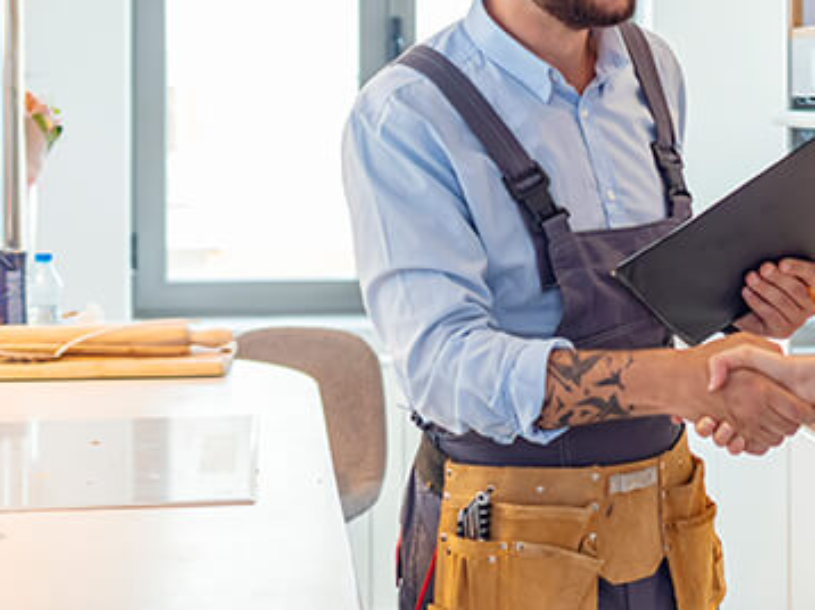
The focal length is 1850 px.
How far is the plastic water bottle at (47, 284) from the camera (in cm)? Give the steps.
Edge pixels: (43, 252), (43, 325)
Real size ≈ 12.7 cm
Size in pixels = 325 − 252 = 73 px
Distance from the camera = focal length × real size / size in pixels = 1850 × 12.7 / 73 = 321.8 cm
